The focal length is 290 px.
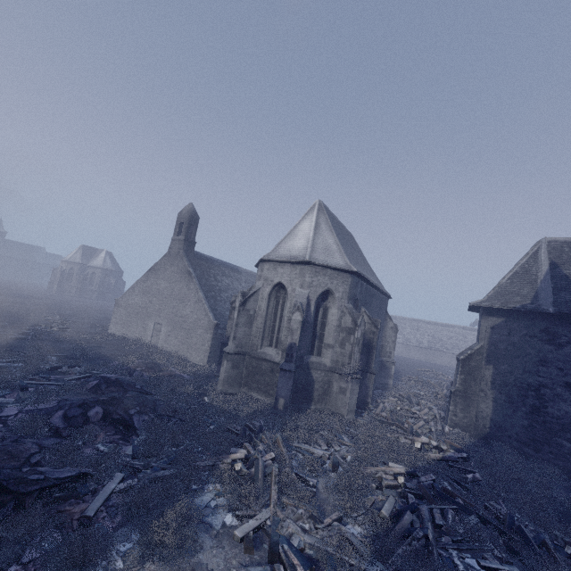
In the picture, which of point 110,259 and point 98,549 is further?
point 110,259

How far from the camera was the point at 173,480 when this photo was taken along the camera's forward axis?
727 centimetres

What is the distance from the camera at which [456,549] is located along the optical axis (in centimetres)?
670

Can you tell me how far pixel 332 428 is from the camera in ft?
40.4

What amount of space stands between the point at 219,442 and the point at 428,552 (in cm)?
625

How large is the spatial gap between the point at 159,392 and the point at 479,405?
16725 mm

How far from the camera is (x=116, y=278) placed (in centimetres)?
7206

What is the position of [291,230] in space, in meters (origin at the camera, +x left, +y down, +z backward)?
(-0.35, -3.27, -17.03)

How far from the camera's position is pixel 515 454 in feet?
42.2

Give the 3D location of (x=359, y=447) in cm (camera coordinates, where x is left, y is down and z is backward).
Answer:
(-278, 612, -1080)

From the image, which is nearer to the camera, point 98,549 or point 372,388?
point 98,549

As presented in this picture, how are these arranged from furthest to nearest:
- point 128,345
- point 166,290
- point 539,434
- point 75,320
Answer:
point 75,320
point 166,290
point 128,345
point 539,434

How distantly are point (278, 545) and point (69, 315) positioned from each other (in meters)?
38.4

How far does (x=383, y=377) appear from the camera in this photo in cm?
2303

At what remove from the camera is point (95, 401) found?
9852 millimetres

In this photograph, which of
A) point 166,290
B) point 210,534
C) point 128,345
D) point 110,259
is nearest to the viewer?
point 210,534

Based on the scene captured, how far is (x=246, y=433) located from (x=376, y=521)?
16.3ft

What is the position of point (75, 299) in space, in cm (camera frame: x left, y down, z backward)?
(4317, 284, -5866)

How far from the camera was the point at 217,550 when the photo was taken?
5559 millimetres

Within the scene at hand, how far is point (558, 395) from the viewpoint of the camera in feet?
42.2

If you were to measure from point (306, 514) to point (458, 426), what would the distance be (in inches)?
513

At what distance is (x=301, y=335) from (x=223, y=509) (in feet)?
28.4

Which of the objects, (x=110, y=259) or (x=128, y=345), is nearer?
(x=128, y=345)
